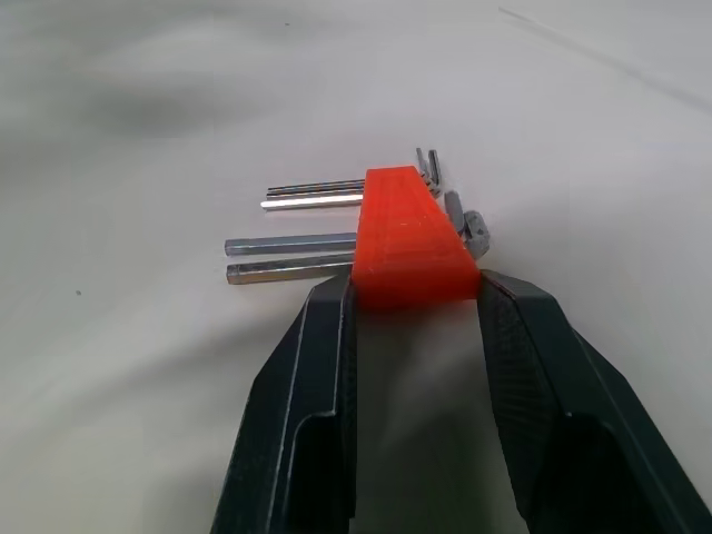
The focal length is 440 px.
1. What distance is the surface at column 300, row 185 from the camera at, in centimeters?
13 centimeters
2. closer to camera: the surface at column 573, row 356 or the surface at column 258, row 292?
the surface at column 573, row 356
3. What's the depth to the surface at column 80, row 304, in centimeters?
11 centimeters
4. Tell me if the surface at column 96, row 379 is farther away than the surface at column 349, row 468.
yes
